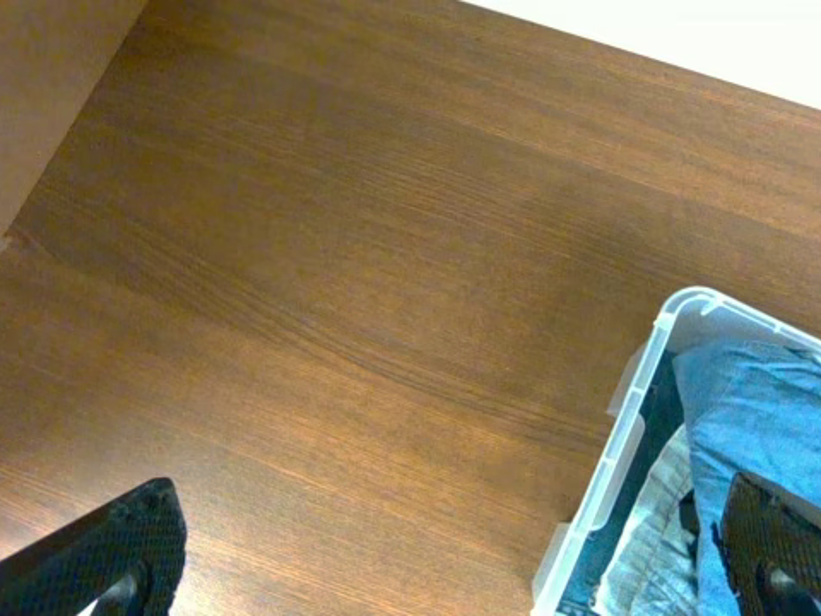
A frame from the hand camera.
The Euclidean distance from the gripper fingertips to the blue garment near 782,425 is 318 mm.
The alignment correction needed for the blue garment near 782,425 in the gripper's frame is 199 mm right and 142 mm down.
